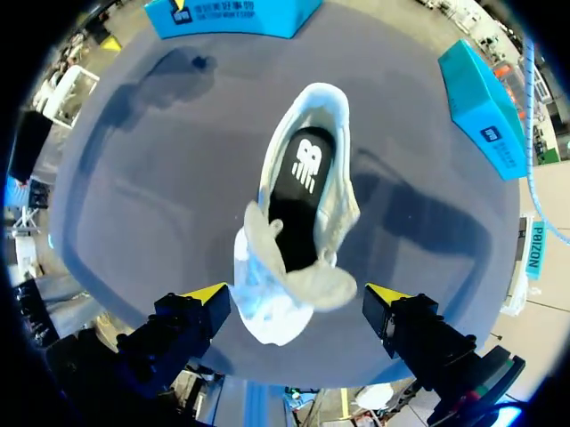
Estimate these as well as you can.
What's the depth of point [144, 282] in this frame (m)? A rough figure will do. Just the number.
0.21
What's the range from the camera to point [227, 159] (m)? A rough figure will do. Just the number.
0.23
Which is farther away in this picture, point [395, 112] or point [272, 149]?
point [395, 112]
